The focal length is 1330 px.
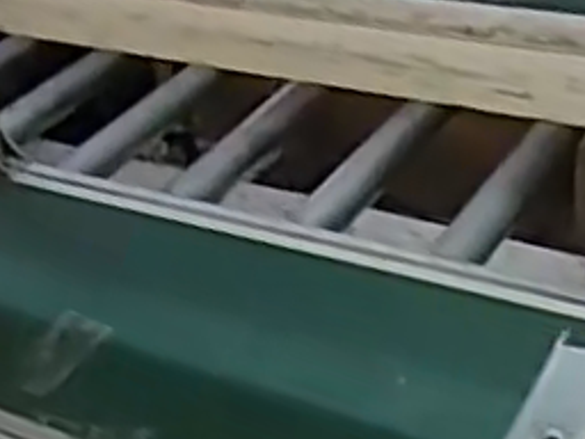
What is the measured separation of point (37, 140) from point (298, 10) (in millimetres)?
1050

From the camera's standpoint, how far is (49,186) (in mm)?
1409

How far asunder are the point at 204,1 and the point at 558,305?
1.647 ft

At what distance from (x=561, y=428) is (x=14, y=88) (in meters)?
1.478

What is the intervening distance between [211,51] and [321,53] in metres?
0.073

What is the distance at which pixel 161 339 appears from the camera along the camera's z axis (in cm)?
124.0

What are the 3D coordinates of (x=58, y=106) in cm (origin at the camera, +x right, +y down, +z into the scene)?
(-30.9, -14.9, 173.5)

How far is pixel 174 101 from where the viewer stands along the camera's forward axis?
160.9cm

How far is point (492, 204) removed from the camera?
1311mm

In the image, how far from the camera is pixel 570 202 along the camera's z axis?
6.311ft

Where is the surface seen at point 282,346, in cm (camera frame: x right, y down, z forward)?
(-1.0, 11.3, 119.4)

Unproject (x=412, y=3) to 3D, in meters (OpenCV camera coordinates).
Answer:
(0.061, -0.111, 0.685)

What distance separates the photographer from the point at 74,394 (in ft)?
3.563

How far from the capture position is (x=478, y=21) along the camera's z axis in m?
0.661

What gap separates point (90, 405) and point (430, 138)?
0.716 m

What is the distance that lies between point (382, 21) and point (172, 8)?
0.150 m

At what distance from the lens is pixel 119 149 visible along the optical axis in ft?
5.087

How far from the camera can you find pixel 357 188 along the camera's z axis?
55.55 inches
